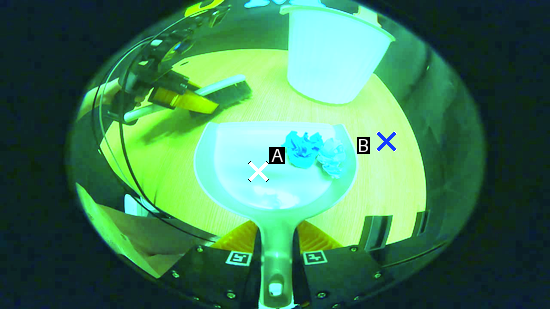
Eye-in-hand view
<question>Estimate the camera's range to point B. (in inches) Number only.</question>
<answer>8.8</answer>
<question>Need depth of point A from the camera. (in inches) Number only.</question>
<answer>6.8</answer>
